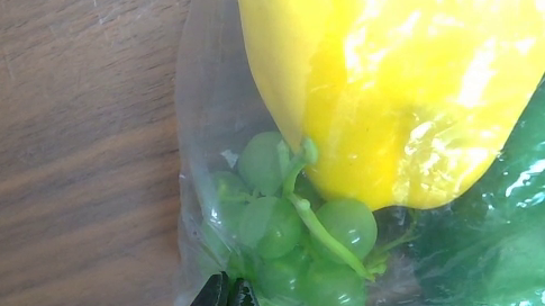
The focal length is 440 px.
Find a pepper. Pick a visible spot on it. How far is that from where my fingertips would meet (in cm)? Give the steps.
Where the fingertips would meet: at (231, 286), depth ≈ 14.8 cm
Pepper: at (397, 53), depth ≈ 10.1 cm
Ahead = object depth − fingertip depth = 10.1 − 14.8 = -4.7 cm
Right of the fingertips ≈ 4.1 cm
Down from the fingertips ≈ -6.2 cm
Straight-line distance = √(ahead² + right² + down²) = √((-4.7)² + 4.1² + (-6.2)²) = 8.8 cm
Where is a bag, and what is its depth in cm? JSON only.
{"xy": [391, 104], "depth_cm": 10.8}
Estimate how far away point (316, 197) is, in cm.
13.0
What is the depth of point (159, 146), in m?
0.169
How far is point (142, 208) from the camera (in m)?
0.177
